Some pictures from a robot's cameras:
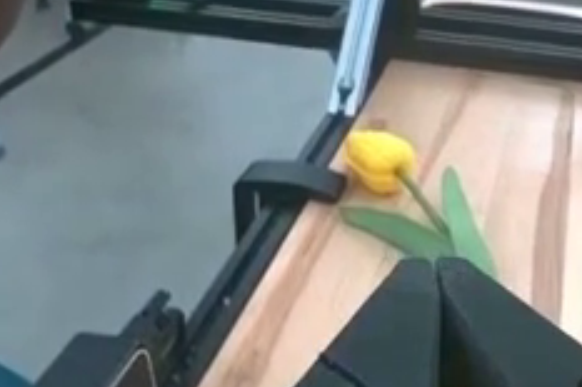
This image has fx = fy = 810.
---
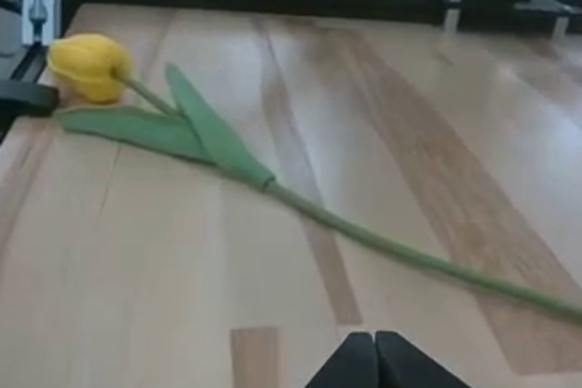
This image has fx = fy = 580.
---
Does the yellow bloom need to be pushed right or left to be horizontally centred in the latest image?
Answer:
right
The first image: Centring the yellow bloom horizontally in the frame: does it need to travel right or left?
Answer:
left
